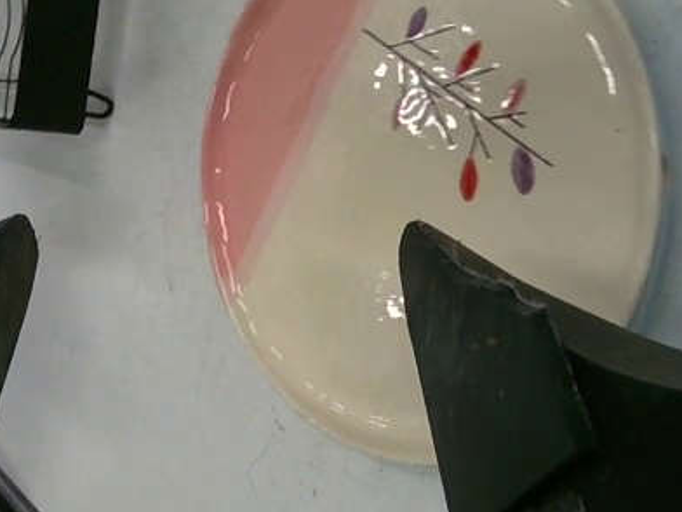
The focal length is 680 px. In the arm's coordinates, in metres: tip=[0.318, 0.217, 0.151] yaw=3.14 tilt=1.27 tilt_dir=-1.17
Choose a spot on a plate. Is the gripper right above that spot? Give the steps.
Plate: at (435, 65)
Where the gripper would land: (538, 257)
Gap right in the image ≈ -0.020 m
Gap up in the image ≈ 0.068 m
Image right, in the arm's axes = (cos(yaw), sin(yaw)) = (cos(3.14), sin(3.14)) = (-1.000, 0.002)
Image up, in the arm's axes = (-sin(yaw), cos(yaw)) = (-0.002, -1.000)
Move = gap right × image right + gap up × image up = -0.020 × (-1.000, 0.002) + 0.068 × (-0.002, -1.000) = (0.020, -0.068) m
New position = tip + move = (0.318, 0.217) + (0.020, -0.068) = (0.338, 0.149) m
Distance to move = √(0.020² + (-0.068)²) = 0.071 m
Lined up (within 0.02 m)? 0.071 ≥ 0.02, so no
